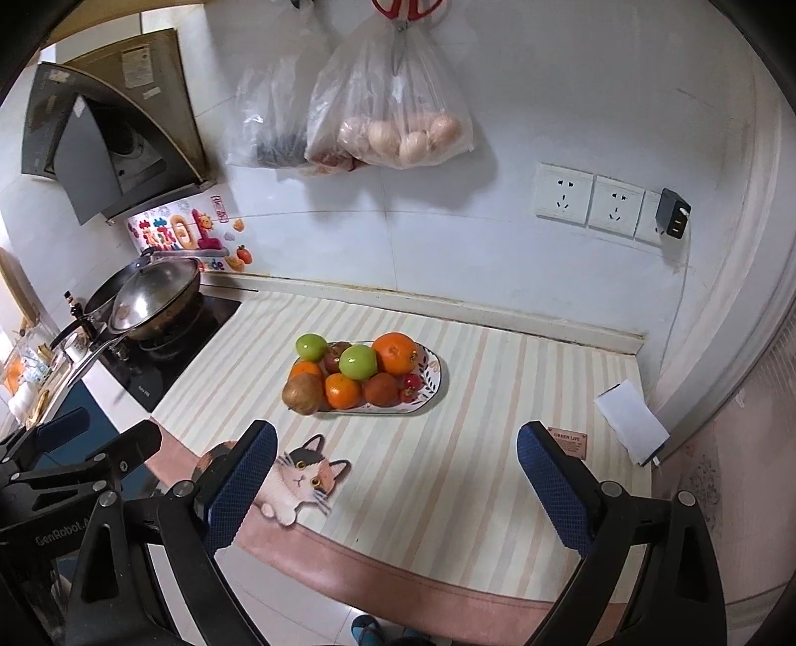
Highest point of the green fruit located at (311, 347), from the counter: 7 cm
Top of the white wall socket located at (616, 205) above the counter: 33 cm
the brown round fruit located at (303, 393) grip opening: 6 cm
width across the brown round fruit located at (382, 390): 6 cm
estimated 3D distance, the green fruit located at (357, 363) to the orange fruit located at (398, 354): 7 cm
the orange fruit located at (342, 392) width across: 6 cm
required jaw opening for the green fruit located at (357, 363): 6 cm
